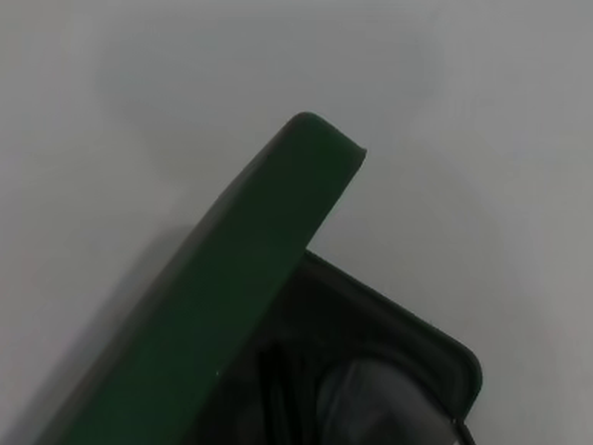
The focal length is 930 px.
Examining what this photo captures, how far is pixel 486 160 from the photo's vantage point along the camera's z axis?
28.0 cm

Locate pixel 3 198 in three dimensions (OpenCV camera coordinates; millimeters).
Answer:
(-80, -7, 252)

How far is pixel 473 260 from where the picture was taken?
0.265 meters

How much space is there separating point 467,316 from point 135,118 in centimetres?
10.8

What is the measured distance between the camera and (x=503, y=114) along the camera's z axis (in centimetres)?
28.7

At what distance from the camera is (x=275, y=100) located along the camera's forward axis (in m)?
0.278

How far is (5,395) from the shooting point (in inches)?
9.04

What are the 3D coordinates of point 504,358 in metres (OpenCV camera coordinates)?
(0.054, 0.036, 0.255)

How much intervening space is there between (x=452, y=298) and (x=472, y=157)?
0.045 m

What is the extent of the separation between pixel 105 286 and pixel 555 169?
0.134 metres

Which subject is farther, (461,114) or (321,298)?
(461,114)

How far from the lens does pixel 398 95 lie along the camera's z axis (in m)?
0.285

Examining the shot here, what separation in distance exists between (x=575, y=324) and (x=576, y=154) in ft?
0.175

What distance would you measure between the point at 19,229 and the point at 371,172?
0.330 feet

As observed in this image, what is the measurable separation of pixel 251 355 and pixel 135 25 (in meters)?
0.116

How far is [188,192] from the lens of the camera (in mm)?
261

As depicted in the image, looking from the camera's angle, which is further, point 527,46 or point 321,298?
point 527,46

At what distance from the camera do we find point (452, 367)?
0.792ft

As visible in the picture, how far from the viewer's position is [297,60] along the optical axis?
0.285m

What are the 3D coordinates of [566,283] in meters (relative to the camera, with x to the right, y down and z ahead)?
(0.073, 0.017, 0.267)
